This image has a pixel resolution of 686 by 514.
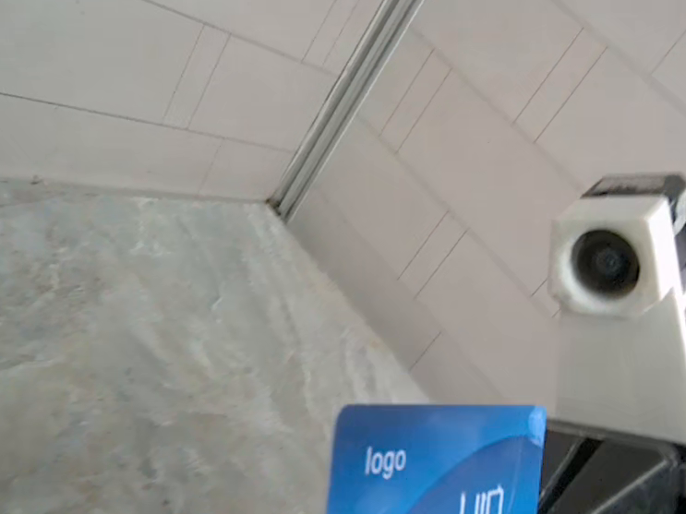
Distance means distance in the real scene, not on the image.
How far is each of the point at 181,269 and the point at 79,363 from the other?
19.1 centimetres

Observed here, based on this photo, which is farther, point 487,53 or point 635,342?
point 487,53

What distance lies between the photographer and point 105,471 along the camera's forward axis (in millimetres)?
459

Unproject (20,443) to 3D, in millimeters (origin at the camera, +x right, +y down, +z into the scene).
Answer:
(-221, 123, 440)

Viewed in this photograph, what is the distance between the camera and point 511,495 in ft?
0.47

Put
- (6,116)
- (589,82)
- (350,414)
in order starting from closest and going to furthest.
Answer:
(350,414) < (6,116) < (589,82)

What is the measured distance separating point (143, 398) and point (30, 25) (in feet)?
1.07

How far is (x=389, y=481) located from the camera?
0.353ft

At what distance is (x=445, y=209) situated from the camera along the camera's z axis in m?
0.85

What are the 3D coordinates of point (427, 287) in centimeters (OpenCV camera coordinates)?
(12.1, 4.5, 87.0)

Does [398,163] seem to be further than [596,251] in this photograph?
Yes

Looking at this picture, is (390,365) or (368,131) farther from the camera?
(368,131)

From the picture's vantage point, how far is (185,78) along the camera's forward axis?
74.0 cm

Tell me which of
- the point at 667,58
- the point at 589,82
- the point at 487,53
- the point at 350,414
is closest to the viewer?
the point at 350,414

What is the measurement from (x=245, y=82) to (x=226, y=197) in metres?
0.17

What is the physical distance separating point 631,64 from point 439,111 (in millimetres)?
246

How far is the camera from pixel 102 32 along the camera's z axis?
648mm

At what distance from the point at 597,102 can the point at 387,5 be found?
31.0 cm

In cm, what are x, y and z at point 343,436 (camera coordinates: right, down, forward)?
(0.0, 2.8, 9.8)

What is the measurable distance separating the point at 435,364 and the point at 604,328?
68.4 centimetres

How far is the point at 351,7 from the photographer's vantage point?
32.76 inches

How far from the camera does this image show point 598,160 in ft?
2.40

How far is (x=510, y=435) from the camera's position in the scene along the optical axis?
0.14 m
